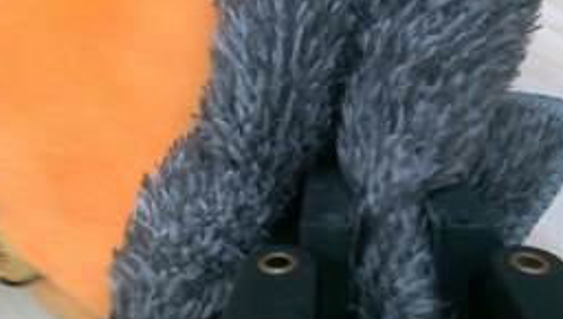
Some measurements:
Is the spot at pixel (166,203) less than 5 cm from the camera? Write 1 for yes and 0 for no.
0

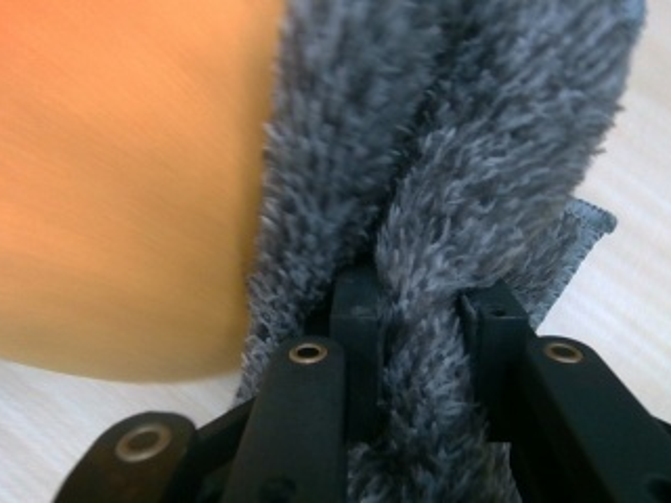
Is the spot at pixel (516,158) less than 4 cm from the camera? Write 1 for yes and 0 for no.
0

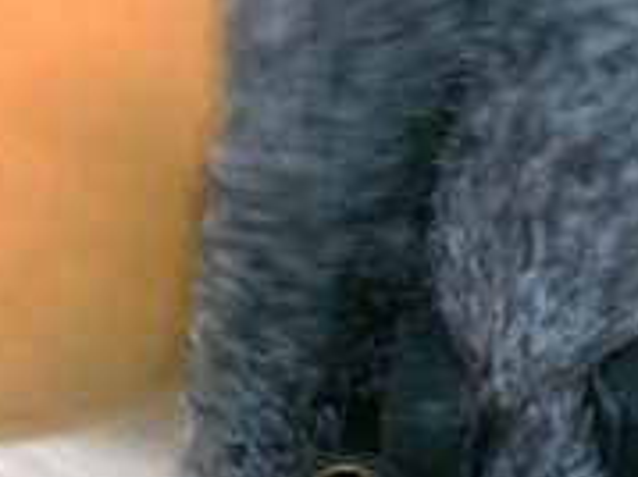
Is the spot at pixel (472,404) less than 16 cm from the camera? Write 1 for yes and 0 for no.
1

